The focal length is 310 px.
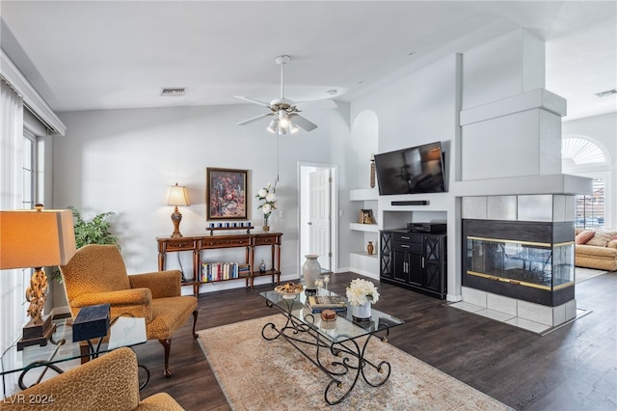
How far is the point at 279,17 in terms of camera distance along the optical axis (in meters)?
2.67

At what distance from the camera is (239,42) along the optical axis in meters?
2.96

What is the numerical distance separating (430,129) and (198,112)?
3635 millimetres

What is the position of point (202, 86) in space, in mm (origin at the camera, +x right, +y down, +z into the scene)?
(-1359, -1532, 3969)

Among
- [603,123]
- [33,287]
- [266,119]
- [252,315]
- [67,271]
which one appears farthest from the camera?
[603,123]

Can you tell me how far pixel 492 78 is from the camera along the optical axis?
404cm

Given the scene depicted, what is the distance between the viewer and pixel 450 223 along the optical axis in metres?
4.40

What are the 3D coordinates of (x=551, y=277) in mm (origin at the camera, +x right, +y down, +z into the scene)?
(2774, 818, 3514)

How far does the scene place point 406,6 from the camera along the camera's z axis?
115 inches

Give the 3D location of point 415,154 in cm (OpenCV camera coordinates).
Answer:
(166, -78, 477)

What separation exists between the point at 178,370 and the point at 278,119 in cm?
257

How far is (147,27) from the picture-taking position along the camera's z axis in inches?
95.2

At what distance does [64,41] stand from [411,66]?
425 cm

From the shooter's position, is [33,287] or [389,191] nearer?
[33,287]

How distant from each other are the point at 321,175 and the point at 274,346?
13.2ft

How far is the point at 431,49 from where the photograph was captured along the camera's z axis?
4129 millimetres

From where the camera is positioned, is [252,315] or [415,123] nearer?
[252,315]

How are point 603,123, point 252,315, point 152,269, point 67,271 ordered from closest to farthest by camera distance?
point 67,271 → point 252,315 → point 152,269 → point 603,123

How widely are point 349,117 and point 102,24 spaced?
4855mm

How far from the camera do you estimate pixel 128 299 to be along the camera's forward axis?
2350 mm

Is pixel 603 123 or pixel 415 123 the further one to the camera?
pixel 603 123

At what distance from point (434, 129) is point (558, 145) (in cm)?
152

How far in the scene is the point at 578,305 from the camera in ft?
13.9
